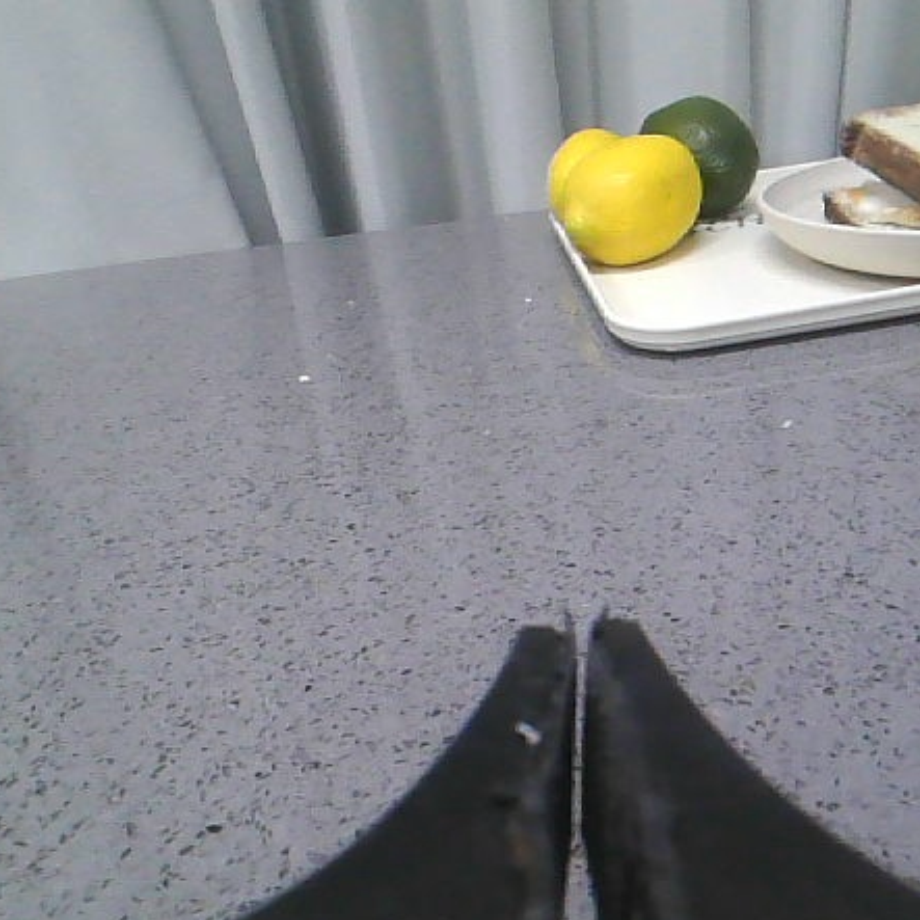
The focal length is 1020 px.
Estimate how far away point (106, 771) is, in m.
0.23
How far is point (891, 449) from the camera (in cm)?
31.7
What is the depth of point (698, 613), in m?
0.25
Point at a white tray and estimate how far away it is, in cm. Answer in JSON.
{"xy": [729, 285], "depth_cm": 48.9}
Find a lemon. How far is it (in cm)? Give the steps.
Position in the image: (634, 192)
Opposite edges: (561, 200), (698, 200)
Apparent size = 698 - 561 = 137 px
Physical size ≈ 7.1 cm
Distance = focal length * physical size / apparent size = 1020 * 7.1 / 137 = 52.9 cm
